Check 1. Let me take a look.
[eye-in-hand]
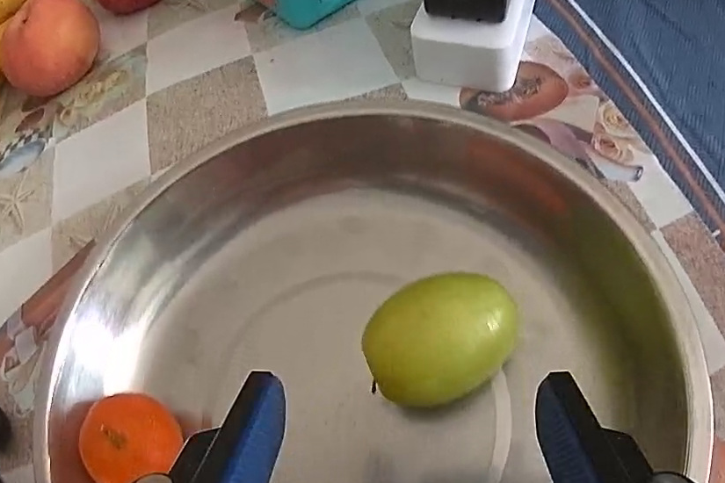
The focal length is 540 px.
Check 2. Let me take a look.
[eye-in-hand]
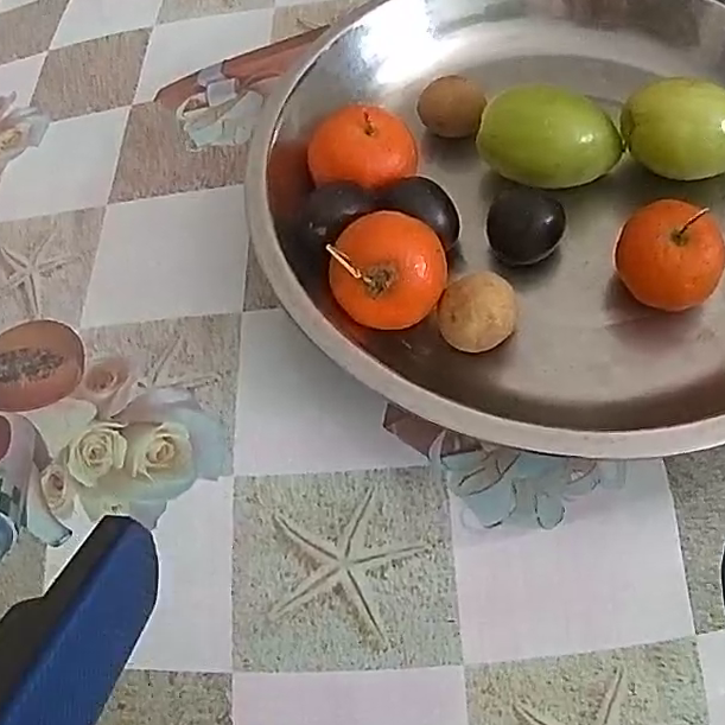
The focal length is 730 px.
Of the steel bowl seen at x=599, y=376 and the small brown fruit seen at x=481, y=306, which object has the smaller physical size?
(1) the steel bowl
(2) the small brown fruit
2
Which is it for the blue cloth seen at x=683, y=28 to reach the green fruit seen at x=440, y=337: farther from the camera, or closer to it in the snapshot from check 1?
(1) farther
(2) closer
2
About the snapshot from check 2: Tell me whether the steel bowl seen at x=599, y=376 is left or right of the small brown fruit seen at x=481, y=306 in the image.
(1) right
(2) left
1
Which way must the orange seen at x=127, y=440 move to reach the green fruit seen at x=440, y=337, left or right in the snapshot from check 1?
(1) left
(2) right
2
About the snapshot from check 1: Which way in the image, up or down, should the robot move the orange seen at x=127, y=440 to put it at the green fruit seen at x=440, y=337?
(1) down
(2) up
2
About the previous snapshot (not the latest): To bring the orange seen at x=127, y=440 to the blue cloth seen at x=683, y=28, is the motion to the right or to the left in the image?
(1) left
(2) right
2
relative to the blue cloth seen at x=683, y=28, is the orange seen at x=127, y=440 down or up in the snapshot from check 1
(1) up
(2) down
2
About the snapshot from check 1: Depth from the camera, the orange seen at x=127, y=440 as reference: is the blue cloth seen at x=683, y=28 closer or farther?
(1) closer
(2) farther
2
